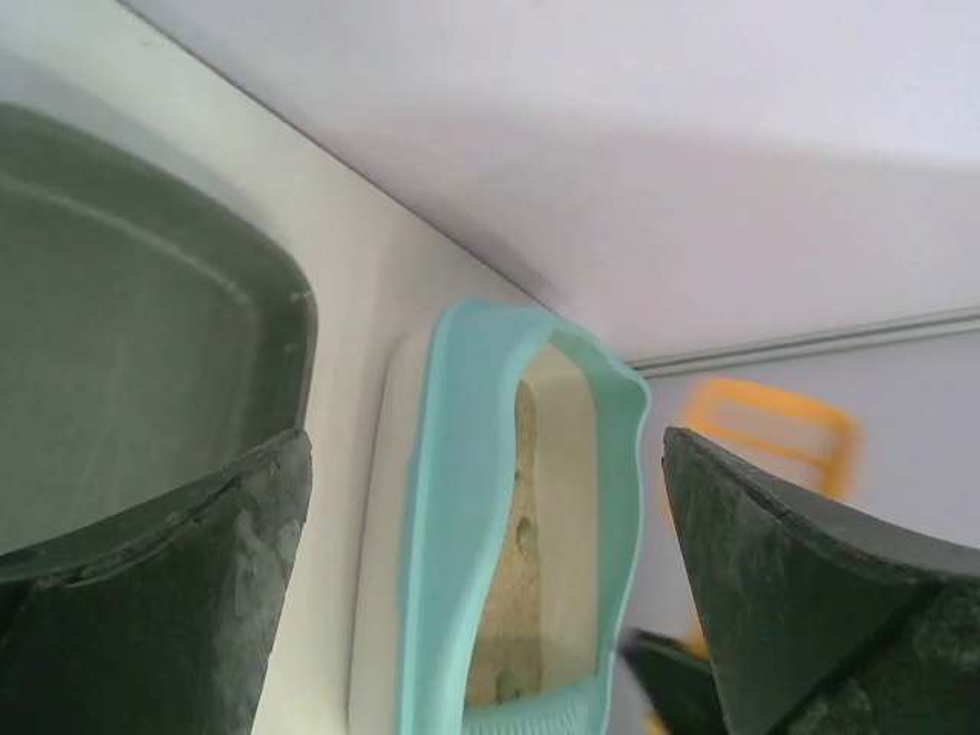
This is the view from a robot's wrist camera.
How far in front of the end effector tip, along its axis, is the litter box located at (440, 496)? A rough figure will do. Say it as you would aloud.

Fifteen centimetres.

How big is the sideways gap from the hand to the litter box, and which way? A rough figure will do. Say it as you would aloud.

Four centimetres left.

